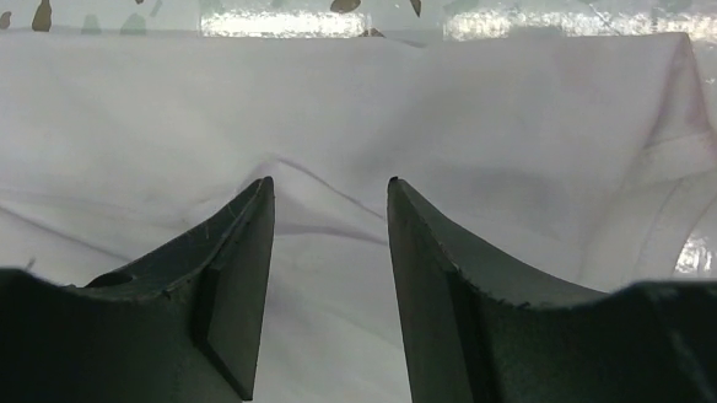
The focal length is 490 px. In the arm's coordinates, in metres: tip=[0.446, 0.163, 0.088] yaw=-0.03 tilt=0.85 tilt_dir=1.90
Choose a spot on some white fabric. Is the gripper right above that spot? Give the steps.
White fabric: at (82, 150)
Going straight down, the gripper lands at: (390, 158)
Gap right in the image ≈ -0.186 m
Gap up in the image ≈ -0.006 m
Image right, in the arm's axes = (cos(yaw), sin(yaw)) = (cos(-0.03), sin(-0.03)) = (1.000, -0.030)
Image up, in the arm's axes = (-sin(yaw), cos(yaw)) = (0.030, 1.000)
Move = gap right * image right + gap up * image up = -0.186 * (1.000, -0.030) + (-0.006) * (0.030, 1.000) = (-0.186, 0.000) m
Target = tip + move = (0.446, 0.163) + (-0.186, 0.000) = (0.260, 0.163) m
Length of the move = sqrt((-0.186)^2 + 0.000^2) = 0.186 m
Lined up (within 0.02 m)? 0.186 >= 0.02, so no
